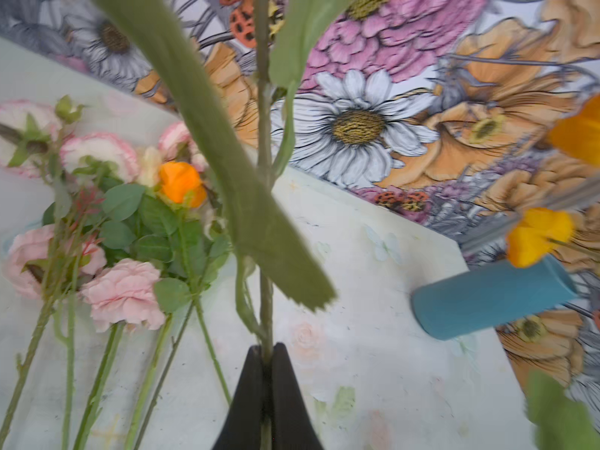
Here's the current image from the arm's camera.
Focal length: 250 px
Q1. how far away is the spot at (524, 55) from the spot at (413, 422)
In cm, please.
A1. 56.6

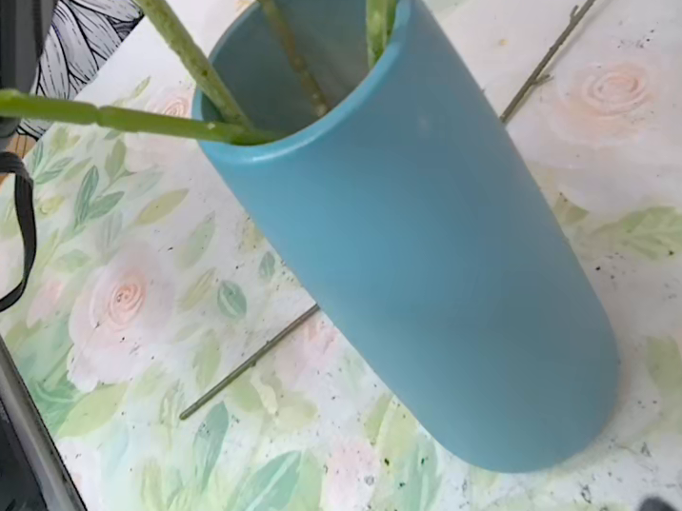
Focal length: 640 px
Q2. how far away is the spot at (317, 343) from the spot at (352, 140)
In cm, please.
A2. 25.3

